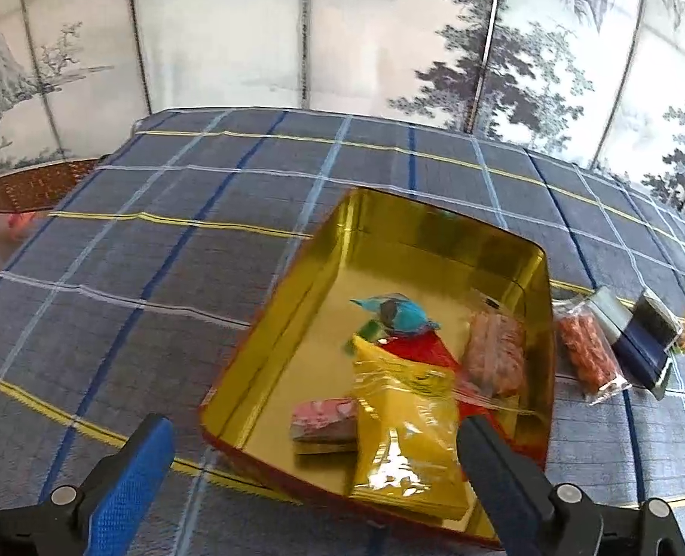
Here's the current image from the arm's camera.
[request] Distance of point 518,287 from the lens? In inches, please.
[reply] 12.1 inches
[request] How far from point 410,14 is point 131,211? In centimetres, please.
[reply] 85.7 centimetres
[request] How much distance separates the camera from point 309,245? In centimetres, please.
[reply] 24.9 centimetres
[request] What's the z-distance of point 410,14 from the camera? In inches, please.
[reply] 30.5 inches
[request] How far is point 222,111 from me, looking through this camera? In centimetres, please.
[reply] 56.8 centimetres
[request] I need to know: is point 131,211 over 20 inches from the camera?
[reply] no
